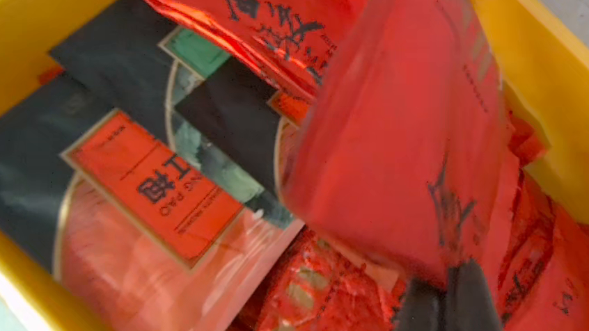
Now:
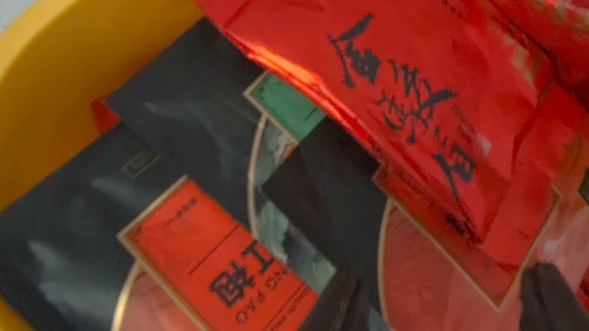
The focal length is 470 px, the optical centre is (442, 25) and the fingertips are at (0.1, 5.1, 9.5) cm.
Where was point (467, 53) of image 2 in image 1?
out of view
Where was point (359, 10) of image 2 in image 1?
out of view
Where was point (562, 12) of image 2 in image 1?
out of view
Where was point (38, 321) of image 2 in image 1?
out of view
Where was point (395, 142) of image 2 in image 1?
[274, 57]
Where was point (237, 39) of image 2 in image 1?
out of view
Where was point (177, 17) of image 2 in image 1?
out of view
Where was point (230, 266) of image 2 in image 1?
[154, 174]
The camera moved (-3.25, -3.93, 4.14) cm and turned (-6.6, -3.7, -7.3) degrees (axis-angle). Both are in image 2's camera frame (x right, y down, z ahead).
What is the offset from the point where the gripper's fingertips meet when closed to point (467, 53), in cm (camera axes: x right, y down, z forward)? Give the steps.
Match in image 1: out of view, so can't triangulate
Depth ≈ 12.6 cm
Right of the camera = (x − centre x) × depth / focal length = (467 − 442) × 12.6 / 470 = 0.7 cm
Down from the camera = (y − centre y) × depth / focal length = (53 − 25) × 12.6 / 470 = 0.8 cm
Offset = (right, down, depth) − fingertips = (0.7, 0.8, 12.6) − (0.1, 5.1, 9.5) = (0.6, -4.3, 3.1) cm
Between the fingers? no
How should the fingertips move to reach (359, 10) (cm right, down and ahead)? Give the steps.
Match in image 1: out of view, so can't triangulate
Depth ≈ 11.5 cm
Right of the camera = (x − centre x) × depth / focal length = (359 − 442) × 11.5 / 470 = -2.0 cm
Down from the camera = (y − centre y) × depth / focal length = (10 − 25) × 11.5 / 470 = -0.4 cm
Offset = (right, down, depth) − fingertips = (-2.0, -0.4, 11.5) − (0.1, 5.1, 9.5) = (-2.1, -5.5, 2.0) cm
Between the fingers? no
